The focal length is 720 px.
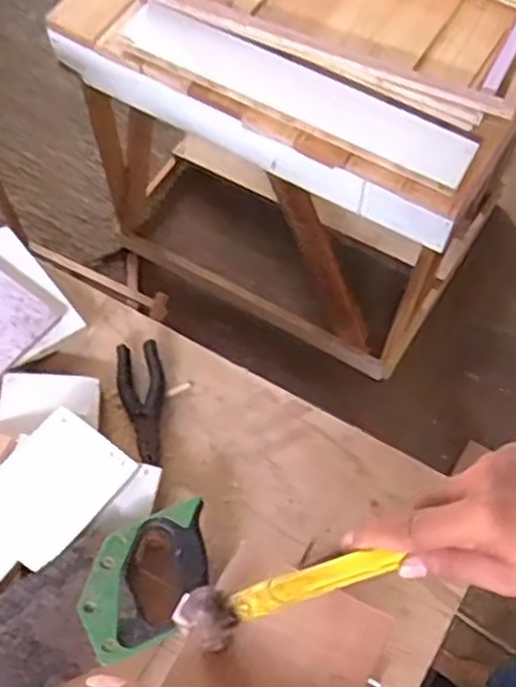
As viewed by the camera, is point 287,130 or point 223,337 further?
point 223,337

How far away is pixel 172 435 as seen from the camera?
0.782m

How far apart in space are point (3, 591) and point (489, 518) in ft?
1.569

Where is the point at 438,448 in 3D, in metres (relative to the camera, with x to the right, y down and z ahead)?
(0.415, 0.244, 1.622)

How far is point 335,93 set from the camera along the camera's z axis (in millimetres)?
1258

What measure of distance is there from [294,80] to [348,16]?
24.9cm

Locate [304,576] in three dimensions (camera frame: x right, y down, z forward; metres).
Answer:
(0.026, 0.130, 0.384)

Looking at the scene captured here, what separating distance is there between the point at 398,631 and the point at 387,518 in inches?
4.72

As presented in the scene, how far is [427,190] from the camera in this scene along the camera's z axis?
1179 mm

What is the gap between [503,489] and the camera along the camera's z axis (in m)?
0.358

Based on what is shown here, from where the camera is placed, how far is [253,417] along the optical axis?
79.8cm

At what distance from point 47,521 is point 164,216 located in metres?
1.288

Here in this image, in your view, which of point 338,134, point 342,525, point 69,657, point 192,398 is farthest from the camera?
point 338,134

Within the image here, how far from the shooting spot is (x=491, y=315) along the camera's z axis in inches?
68.00

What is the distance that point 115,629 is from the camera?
2.078ft

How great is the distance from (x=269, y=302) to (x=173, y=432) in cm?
98.1

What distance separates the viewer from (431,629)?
2.178 feet

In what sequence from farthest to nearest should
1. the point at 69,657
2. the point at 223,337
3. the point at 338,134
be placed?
1. the point at 223,337
2. the point at 338,134
3. the point at 69,657

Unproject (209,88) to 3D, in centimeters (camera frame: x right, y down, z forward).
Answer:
(-7.3, -39.5, 126.0)

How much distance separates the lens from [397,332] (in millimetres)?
1690

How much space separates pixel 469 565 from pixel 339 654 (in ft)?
0.328

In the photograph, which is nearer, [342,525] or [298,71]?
[342,525]

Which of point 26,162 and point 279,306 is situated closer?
point 279,306
